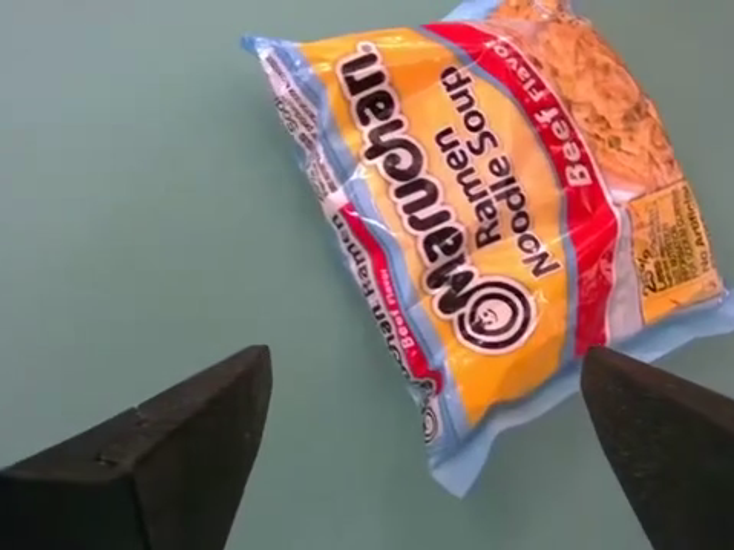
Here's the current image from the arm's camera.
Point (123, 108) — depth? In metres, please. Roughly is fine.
Close to 0.16m.
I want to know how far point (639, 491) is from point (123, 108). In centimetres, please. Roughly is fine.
Somewhere around 17cm.
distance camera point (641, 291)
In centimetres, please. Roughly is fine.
It's about 15cm away.
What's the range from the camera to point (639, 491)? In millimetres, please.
It's about 85mm away.
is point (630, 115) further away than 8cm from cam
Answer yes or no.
Yes
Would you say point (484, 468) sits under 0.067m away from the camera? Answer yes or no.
No
